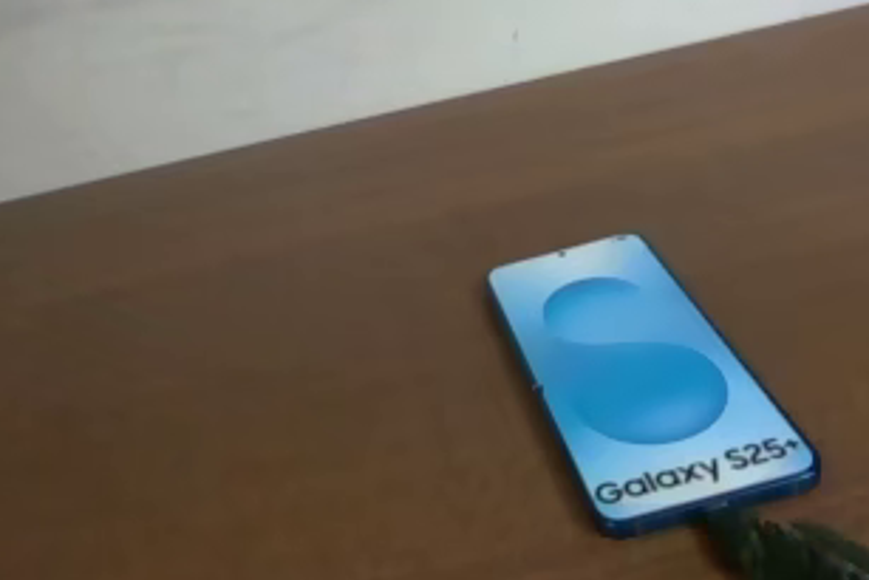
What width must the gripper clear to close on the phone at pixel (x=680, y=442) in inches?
Measured across, the phone at pixel (x=680, y=442) comes to 2.9 inches.
